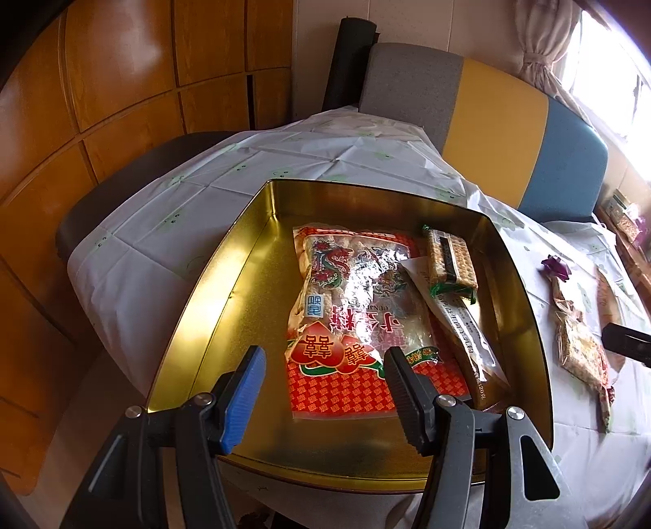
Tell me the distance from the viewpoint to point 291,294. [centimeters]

23.5 centimeters.

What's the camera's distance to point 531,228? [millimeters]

347 millimeters.

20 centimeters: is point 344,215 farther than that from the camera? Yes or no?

Yes.

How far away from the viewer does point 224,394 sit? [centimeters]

7.8 centimeters.

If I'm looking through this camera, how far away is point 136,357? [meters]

0.185 meters.

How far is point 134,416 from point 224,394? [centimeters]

3.6 centimeters.

